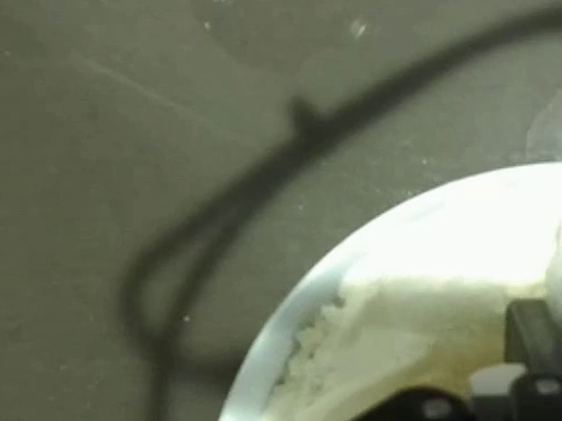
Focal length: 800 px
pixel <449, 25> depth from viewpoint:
24.6 cm.
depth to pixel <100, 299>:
27.6 cm.
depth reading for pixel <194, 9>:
27.6 cm.
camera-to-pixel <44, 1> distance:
29.6 cm.
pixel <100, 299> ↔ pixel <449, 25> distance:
14.3 cm.
